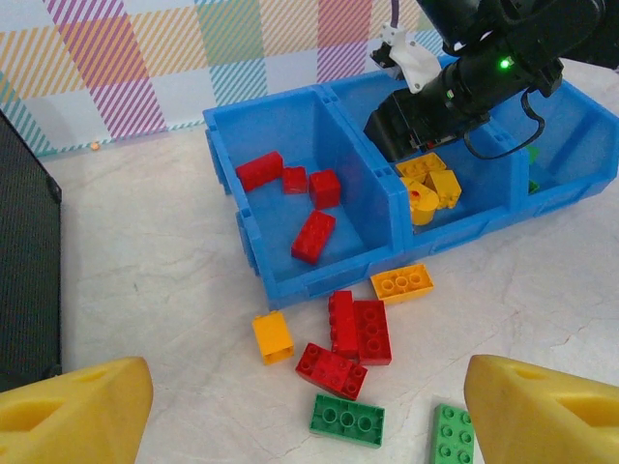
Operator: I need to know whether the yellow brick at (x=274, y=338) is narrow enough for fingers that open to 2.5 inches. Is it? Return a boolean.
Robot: true
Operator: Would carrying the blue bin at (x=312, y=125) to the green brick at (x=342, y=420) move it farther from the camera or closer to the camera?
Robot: closer
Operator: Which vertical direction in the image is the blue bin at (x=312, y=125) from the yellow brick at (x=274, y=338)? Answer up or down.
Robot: up
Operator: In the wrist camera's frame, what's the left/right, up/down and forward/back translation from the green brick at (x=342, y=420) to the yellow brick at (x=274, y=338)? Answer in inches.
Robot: 2.5 left, 2.6 up, 1.1 forward
